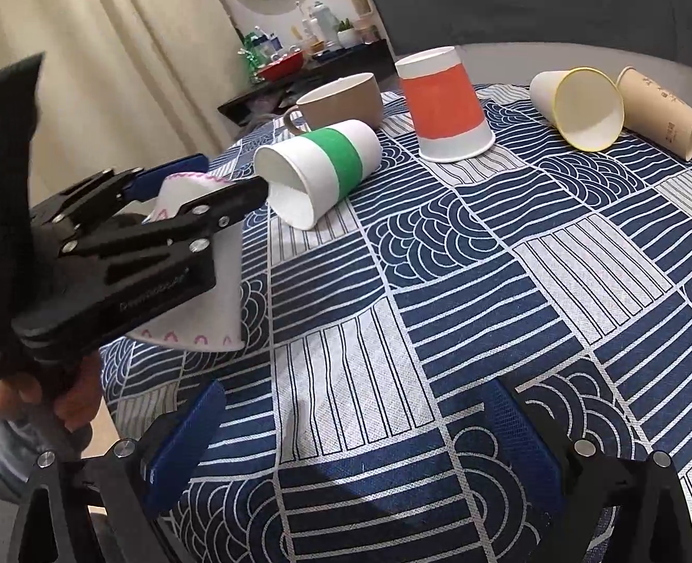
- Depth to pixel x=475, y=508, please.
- 8.9 centimeters.
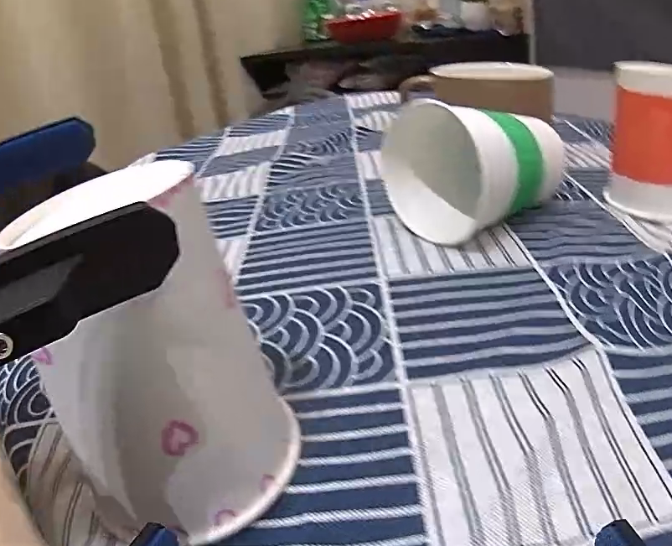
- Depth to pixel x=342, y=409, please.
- 17.0 centimeters.
